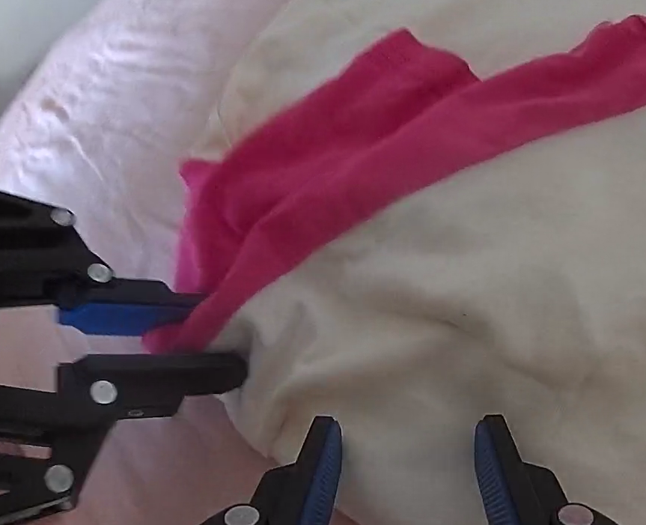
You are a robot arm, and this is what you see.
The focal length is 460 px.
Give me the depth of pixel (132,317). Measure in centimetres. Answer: Roughly 14.7 centimetres from the viewpoint.
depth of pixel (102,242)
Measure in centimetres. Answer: Depth: 23.9 centimetres.
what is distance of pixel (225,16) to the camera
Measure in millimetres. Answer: Somewhere near 322 millimetres.
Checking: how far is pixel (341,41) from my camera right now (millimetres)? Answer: 222 millimetres or so.
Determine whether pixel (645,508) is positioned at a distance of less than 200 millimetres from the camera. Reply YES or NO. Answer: YES.
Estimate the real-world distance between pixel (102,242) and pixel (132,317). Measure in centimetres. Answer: Roughly 11.3 centimetres in a straight line.
